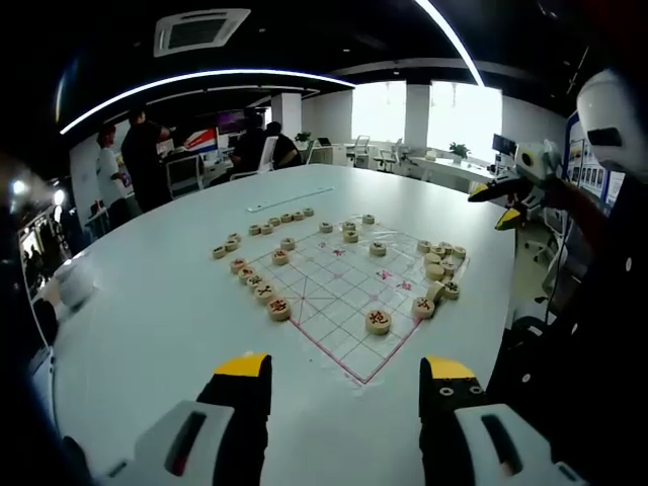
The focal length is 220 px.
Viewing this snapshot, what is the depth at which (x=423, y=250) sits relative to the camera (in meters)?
0.341

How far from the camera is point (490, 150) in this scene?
298.1 cm

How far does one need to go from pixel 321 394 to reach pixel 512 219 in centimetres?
33.7

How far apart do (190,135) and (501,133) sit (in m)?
7.245

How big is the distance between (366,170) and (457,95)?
13.528ft

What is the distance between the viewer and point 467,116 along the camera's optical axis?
116.78 inches

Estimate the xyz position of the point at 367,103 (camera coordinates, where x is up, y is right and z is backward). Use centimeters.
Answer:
(391.2, 68.2, -420.0)

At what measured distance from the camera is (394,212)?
503 mm

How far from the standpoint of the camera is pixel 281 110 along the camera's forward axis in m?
4.690

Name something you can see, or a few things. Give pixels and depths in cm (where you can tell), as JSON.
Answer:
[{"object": "thin strip", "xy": [289, 197], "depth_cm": 60.3}, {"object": "white table", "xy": [151, 314]}, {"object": "paper chessboard", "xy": [334, 293], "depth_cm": 26.0}]

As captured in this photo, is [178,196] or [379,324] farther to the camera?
[178,196]

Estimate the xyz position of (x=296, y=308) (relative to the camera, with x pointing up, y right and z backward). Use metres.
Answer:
(-0.054, -0.050, -0.238)

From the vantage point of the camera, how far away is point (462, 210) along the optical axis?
0.553 m

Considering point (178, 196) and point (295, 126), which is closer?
point (178, 196)

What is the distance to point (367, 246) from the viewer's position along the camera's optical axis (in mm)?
358

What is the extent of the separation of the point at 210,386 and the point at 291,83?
237.82 inches

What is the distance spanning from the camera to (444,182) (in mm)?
2658

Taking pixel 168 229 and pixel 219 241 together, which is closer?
pixel 219 241
